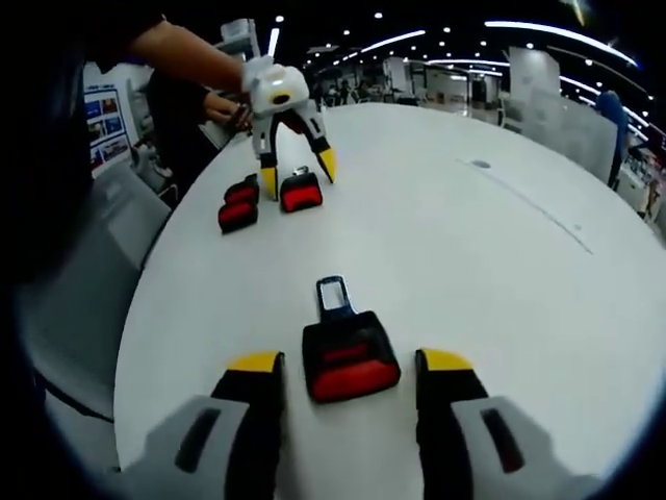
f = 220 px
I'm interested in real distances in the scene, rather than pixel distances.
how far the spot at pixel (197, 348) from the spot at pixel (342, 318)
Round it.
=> Straight line: 0.13 meters.
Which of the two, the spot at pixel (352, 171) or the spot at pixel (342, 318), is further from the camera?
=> The spot at pixel (352, 171), I'd say.
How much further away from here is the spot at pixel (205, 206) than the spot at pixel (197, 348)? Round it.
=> It's 0.21 meters farther away.
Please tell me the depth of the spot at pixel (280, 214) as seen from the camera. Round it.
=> It's about 0.27 meters away.
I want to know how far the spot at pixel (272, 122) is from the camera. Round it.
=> Its depth is about 0.26 meters.
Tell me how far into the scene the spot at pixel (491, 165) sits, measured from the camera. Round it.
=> 0.33 meters from the camera.
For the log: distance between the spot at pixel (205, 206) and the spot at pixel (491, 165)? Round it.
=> Straight line: 0.55 meters.
